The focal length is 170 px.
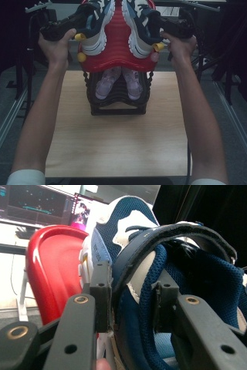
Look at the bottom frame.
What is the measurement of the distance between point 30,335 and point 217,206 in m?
1.553

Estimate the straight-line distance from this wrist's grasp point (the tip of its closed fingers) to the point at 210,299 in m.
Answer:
0.061

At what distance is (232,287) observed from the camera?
99 millimetres

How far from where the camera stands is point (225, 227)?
127.6 cm

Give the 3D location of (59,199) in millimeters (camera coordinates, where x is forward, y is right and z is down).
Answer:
(1406, -554, -672)

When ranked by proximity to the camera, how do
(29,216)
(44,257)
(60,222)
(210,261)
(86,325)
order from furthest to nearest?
(60,222)
(29,216)
(44,257)
(210,261)
(86,325)

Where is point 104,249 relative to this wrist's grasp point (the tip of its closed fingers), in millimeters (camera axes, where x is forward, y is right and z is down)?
(26, -15, -18)

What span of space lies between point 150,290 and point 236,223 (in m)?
1.437

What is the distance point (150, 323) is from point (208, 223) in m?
1.500

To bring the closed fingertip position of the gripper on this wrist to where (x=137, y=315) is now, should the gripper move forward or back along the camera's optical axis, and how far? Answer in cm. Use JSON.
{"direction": "back", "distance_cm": 2.1}

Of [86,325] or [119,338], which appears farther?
[119,338]

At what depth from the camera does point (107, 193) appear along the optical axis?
202.2 centimetres

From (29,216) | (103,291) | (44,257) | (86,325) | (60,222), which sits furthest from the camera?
(60,222)

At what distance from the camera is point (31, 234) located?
133.2 cm

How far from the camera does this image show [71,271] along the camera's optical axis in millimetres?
219

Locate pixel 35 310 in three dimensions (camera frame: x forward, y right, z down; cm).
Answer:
(162.5, -87.4, 32.7)

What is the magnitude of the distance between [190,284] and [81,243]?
0.178 m

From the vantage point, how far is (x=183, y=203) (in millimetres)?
1366

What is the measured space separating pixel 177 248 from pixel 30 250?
0.527ft

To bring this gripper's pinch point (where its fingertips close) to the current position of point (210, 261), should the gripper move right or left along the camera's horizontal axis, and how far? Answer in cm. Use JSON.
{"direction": "right", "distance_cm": 5.4}

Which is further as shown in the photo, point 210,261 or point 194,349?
point 210,261

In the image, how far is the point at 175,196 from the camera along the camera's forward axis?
1.412 m

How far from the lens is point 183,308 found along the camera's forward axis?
72mm

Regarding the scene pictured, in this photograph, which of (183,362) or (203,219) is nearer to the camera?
(183,362)

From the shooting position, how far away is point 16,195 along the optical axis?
1182 millimetres

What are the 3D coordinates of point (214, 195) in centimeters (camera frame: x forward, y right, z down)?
(130.4, 69.3, -62.4)

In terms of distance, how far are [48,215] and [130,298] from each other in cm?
157.3
